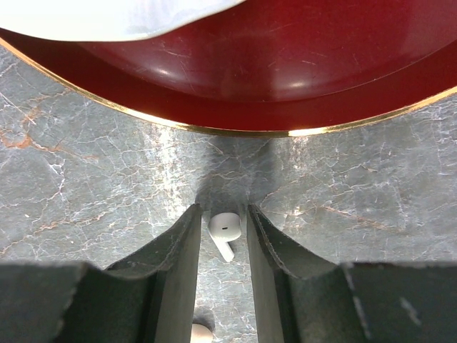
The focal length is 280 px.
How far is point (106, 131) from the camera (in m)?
0.140
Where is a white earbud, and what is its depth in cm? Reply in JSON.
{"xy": [224, 229], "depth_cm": 14.9}
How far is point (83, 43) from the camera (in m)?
0.120
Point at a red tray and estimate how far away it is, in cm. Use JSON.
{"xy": [272, 68], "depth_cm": 12.2}
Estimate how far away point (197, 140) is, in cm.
13.9
